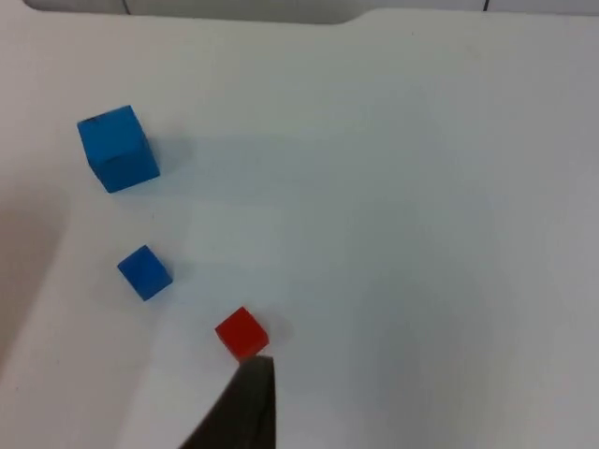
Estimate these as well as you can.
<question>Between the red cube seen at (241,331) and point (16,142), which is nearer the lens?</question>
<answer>The red cube seen at (241,331) is nearer.</answer>
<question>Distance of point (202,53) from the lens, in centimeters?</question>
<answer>Depth: 60.1 cm.</answer>
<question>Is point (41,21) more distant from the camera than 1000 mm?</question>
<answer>Nope</answer>
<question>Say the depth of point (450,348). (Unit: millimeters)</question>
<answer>Approximately 449 mm.</answer>
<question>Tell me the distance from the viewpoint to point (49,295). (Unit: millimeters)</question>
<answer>It's 491 mm away.</answer>
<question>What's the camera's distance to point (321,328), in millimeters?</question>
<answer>Roughly 462 mm from the viewpoint.</answer>
